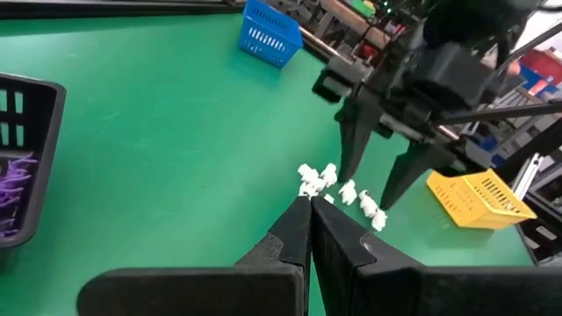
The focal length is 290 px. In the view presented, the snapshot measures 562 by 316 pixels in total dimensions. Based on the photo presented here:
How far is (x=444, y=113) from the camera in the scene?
26.8cm

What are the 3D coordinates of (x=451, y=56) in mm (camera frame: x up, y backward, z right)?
(83, -223, 133)

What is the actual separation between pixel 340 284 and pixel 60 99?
188 millimetres

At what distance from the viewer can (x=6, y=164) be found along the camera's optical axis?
0.575 ft

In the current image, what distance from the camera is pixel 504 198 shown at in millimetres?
505

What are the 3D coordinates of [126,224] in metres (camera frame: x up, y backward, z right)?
(-0.043, -0.192, -0.107)

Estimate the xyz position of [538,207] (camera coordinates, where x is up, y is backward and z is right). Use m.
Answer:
(-0.118, -0.715, 0.650)

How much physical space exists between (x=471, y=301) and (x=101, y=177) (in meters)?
0.234

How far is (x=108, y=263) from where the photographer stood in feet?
0.555

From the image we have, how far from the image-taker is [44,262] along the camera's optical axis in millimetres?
155

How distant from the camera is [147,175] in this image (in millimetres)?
229

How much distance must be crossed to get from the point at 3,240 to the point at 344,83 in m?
0.254

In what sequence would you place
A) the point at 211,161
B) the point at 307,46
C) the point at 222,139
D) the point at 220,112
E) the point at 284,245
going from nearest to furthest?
the point at 284,245, the point at 211,161, the point at 222,139, the point at 220,112, the point at 307,46

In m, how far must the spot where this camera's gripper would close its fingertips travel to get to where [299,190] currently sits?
0.198

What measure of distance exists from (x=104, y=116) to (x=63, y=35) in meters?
0.135

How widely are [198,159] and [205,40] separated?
0.290 meters

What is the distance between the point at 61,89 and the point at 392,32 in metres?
2.207

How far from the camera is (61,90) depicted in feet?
0.560

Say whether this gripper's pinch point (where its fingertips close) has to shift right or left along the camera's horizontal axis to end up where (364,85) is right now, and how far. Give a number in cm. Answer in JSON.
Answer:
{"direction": "right", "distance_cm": 6.5}

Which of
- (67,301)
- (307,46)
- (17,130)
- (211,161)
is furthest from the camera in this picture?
(307,46)

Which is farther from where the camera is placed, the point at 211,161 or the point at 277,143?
the point at 277,143

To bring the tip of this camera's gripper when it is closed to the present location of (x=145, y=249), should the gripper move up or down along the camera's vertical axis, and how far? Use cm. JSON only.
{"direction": "down", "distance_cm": 3.9}

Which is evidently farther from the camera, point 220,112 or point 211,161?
point 220,112

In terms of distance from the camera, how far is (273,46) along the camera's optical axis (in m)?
0.512

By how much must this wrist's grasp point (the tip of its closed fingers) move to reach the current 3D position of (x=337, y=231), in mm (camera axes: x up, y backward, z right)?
(0, 34, 4)

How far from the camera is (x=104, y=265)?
0.549ft

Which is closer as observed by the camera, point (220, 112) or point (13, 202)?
point (13, 202)
